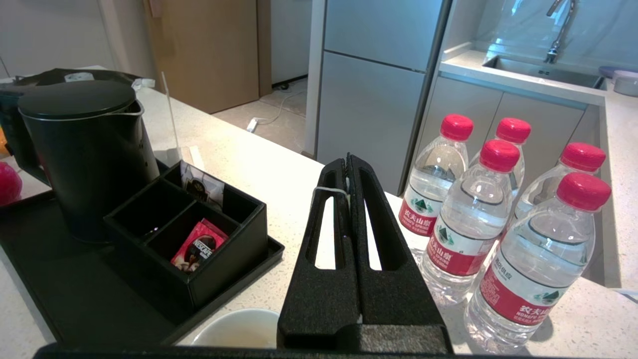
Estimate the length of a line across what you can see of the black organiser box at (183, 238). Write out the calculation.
Real size ≈ 15.2 cm
Endpoints: (140, 271), (244, 192)
Size in the image = √((244 − 140)² + (271 − 192)²) = 131 px
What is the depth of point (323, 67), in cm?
173.7
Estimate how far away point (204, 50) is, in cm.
257.4
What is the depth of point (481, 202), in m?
0.309
